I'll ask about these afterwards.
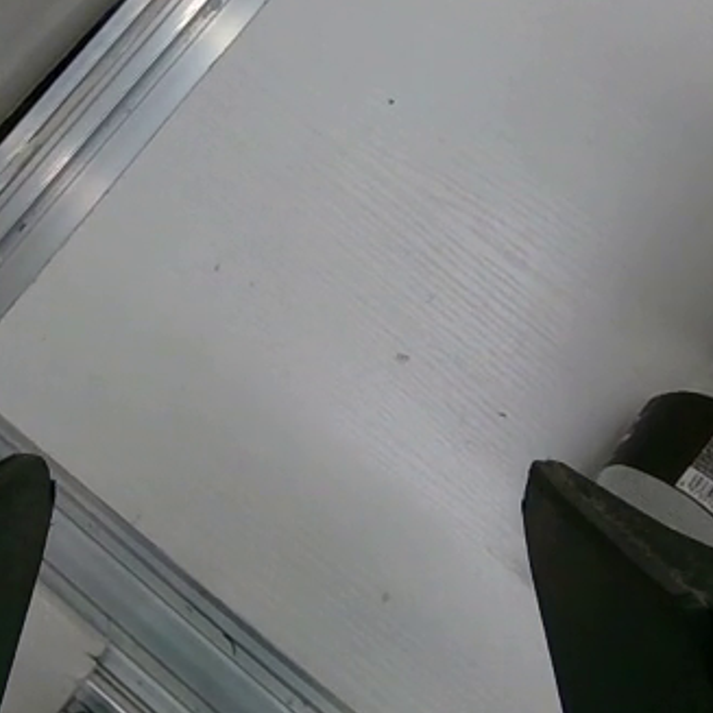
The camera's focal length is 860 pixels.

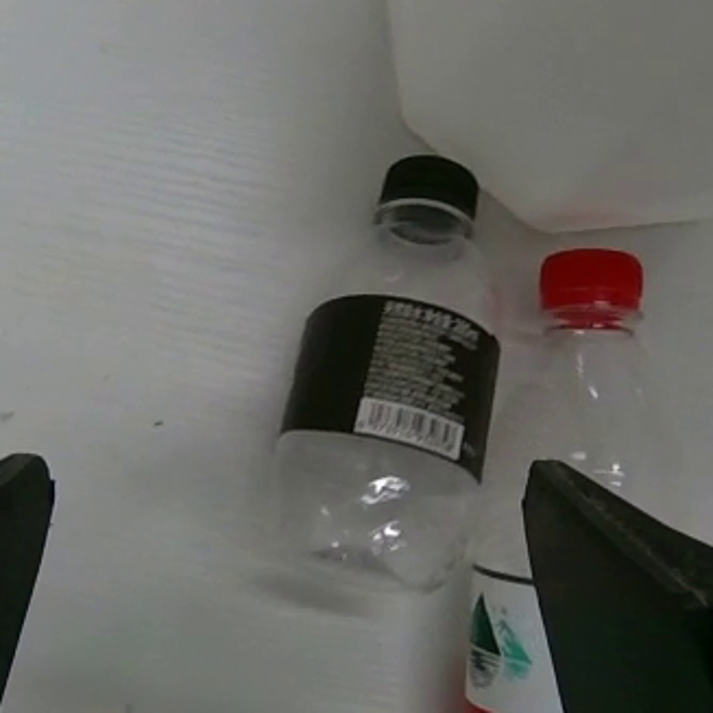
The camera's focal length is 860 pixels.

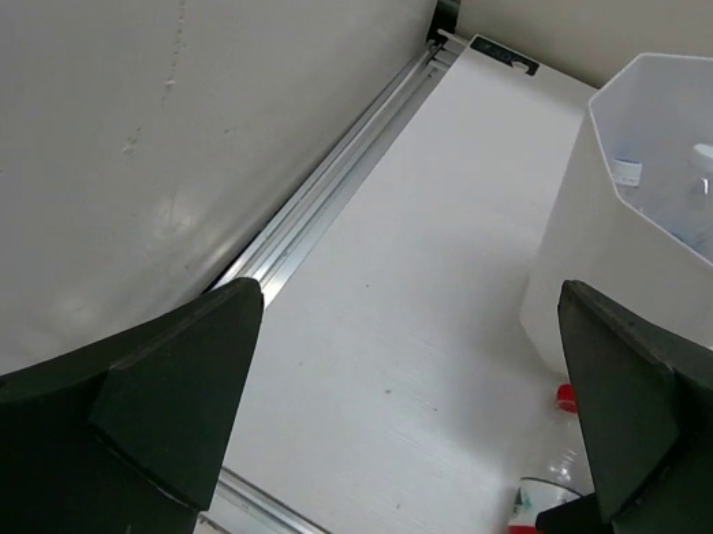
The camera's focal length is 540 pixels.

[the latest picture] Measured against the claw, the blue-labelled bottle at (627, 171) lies right.
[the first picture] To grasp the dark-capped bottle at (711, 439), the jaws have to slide right.
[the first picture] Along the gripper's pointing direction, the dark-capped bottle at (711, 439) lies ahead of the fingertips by 101 millimetres.
